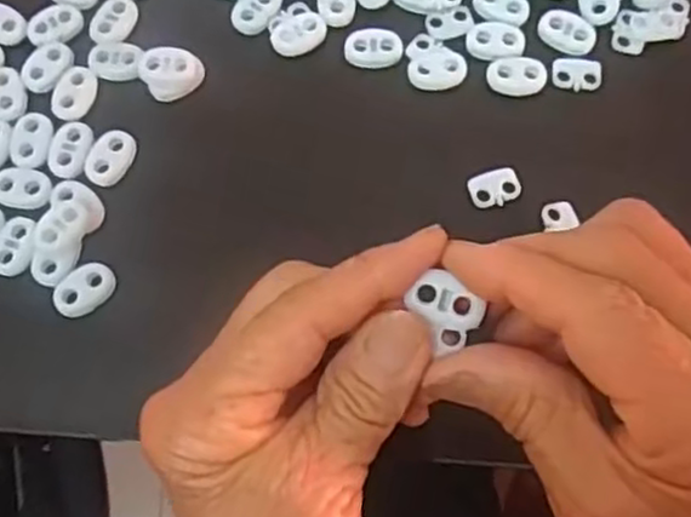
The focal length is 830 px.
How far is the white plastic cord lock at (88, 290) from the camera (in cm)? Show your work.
Edge pixels: (59, 313), (108, 267)
Physical size ≈ 2.4 cm
Apparent size = √((108 - 59)² + (313 - 267)²) = 67 px
Depth = focal length × physical size / apparent size = 830 × 2.4 / 67 = 29.7 cm
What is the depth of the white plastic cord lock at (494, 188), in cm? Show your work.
Edge pixels: (470, 198), (519, 178)
Physical size ≈ 2.0 cm
Apparent size = √((519 - 470)² + (198 - 178)²) = 53 px
Depth = focal length × physical size / apparent size = 830 × 2.0 / 53 = 31.3 cm
